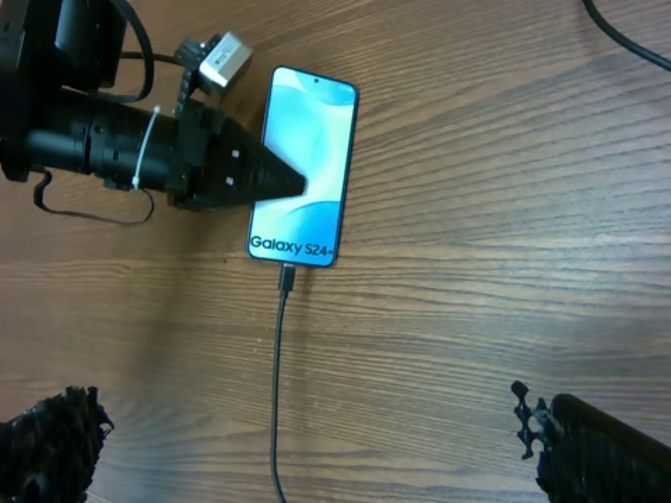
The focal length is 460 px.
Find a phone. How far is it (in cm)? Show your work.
Position in the image: (311, 106)
Opposite edges: (290, 263), (316, 75)
Apparent size = sqrt((316 - 290)^2 + (263 - 75)^2) = 190 px
Real size ≈ 15.8 cm
Depth = focal length * real size / apparent size = 460 * 15.8 / 190 = 38.3 cm
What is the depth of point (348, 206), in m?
0.389
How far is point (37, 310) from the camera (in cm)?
63.8
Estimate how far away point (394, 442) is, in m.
0.353
